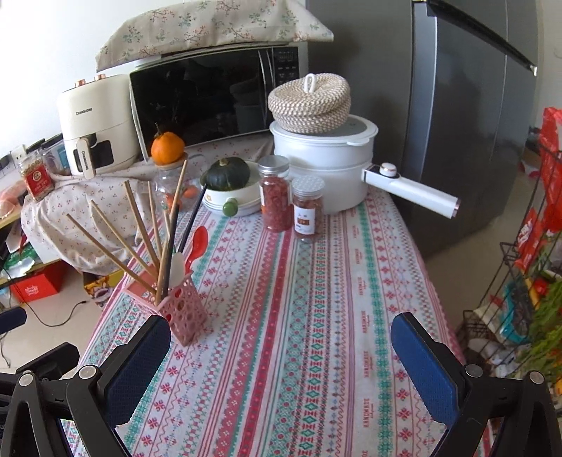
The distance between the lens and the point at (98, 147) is 560 millimetres.
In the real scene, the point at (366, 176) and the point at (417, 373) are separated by 478 millimetres, point to point.
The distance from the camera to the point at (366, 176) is 507 millimetres.
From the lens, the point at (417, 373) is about 79 millimetres away.
